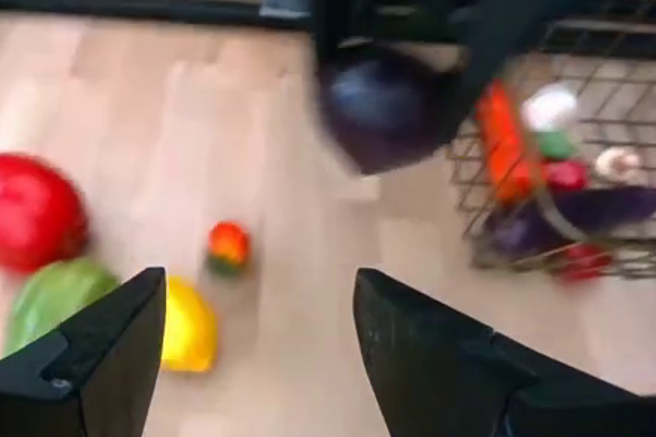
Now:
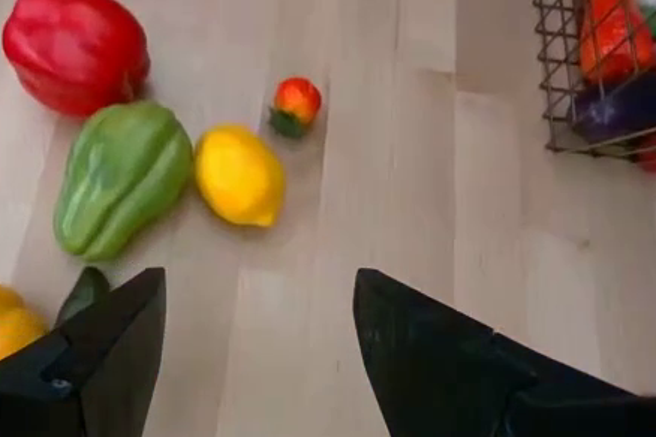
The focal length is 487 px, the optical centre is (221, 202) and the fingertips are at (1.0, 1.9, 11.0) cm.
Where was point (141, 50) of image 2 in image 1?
[80, 210]
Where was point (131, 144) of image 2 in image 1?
[67, 300]
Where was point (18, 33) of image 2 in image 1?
out of view
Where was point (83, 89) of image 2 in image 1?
[25, 249]
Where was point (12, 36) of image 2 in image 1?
out of view
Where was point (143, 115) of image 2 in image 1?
[78, 274]
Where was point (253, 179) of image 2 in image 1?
[185, 329]
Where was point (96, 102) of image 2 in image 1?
[39, 260]
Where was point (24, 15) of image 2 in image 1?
out of view
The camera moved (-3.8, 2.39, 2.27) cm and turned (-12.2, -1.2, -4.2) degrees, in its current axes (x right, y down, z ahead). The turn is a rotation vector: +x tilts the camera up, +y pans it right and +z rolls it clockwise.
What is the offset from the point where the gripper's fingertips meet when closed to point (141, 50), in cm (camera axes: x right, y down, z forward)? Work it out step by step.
Same point in image 1: (80, 210)
Lens distortion: small
Corrected for the turn = (80, 210) rotated by (12.2, 1.2, 4.2) degrees = (92, 95)
Shift in x = 92 − 141 = -49 px
Pixels from centre = 92 − 221 = -129 px
Depth = (focal length × move right − pixels from centre × move ahead) / shift = (487 × (-3.8) − (-129) × 2.27) / (-49) = (-1850.6 − (-292.83)) / (-49) = -1557.77 / (-49) = 31.8 cm
Right of the camera = (x − centre x) × depth / focal length = (141 − 221) × 31.8 / 487 = -5.2 cm
Down from the camera = (y − centre y) × depth / focal length = (50 − 202) × 31.8 / 487 = -9.9 cm
From the fingertips = (right, down, depth) − fingertips = (-5.2, -9.9, 31.8) − (1.0, 1.9, 11.0) = (-6.2, -11.8, 20.8) cm
If I closed now, would that point be between the fingertips? no
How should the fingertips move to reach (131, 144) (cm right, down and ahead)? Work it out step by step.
Same point in image 1: (67, 300)
Lens distortion: small
Corrected for the turn = (67, 300) rotated by (12.2, 1.2, 4.2) degrees = (78, 184)
Shift in x = 78 − 131 = -53 px
Pixels from centre = 78 − 221 = -143 px
Depth = (focal length × move right − pixels from centre × move ahead) / shift = (487 × (-3.8) − (-143) × 2.27) / (-53) = (-1850.6 − (-324.61)) / (-53) = -1525.99 / (-53) = 28.8 cm
Right of the camera = (x − centre x) × depth / focal length = (131 − 221) × 28.8 / 487 = -5.3 cm
Down from the camera = (y − centre y) × depth / focal length = (144 − 202) × 28.8 / 487 = -3.4 cm
From the fingertips = (right, down, depth) − fingertips = (-5.3, -3.4, 28.8) − (1.0, 1.9, 11.0) = (-6.3, -5.3, 17.8) cm
If I closed now, would that point be between the fingertips? no
